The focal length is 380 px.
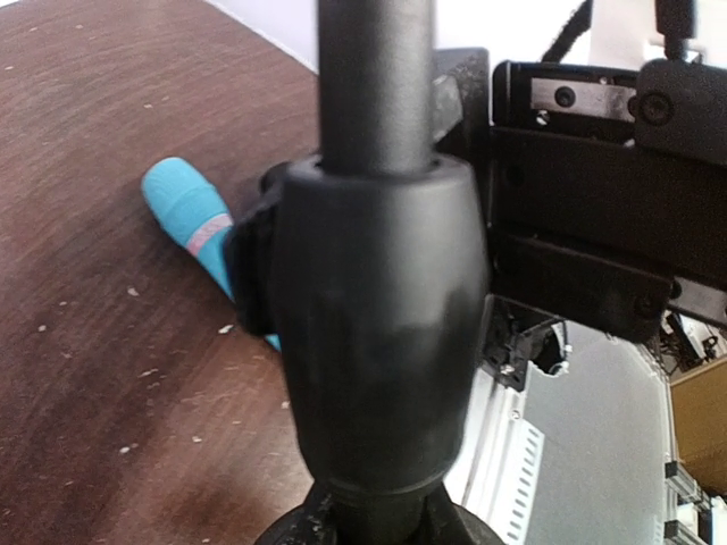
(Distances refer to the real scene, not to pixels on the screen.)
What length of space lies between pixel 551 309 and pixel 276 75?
1.485 feet

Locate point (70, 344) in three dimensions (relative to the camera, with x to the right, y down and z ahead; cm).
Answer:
(-18.2, 3.6, 17.9)

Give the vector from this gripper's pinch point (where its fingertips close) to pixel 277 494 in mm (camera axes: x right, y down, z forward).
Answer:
(-60, 76, 113)

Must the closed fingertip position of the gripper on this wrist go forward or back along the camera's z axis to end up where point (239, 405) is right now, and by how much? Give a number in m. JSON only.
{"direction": "forward", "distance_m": 0.130}

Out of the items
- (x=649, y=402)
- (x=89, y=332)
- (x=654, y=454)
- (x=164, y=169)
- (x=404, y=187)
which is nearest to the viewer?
(x=404, y=187)

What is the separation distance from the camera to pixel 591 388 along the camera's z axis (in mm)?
448

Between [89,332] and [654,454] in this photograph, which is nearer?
[89,332]

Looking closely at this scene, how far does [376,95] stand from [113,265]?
252 mm

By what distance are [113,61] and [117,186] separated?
0.610 ft

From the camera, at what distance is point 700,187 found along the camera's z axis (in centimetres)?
6.3

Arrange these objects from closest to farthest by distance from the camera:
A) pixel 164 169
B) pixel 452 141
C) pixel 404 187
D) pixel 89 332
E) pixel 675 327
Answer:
pixel 404 187 → pixel 452 141 → pixel 89 332 → pixel 164 169 → pixel 675 327

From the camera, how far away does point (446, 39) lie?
1.454 feet

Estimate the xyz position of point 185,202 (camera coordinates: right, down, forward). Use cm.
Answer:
(-12.3, -5.3, 22.7)

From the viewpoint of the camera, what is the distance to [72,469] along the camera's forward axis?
148mm

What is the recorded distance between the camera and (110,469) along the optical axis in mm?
161

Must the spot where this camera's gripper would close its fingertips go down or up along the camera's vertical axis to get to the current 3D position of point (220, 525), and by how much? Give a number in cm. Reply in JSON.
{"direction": "down", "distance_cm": 8.6}

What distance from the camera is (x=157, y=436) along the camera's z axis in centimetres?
18.6

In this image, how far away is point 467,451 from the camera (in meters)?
0.30

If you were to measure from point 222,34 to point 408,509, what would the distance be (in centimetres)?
55.6

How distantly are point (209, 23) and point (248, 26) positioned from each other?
0.06m

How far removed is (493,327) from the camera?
37.8 cm

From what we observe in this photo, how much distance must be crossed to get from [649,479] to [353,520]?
2.077 ft

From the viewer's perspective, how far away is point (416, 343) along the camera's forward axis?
4.3 centimetres

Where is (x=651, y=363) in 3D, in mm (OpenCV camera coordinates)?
(575, 165, 636)

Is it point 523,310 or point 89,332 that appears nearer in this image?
point 89,332

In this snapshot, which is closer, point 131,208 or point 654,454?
point 131,208

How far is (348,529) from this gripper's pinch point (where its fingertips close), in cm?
2.9
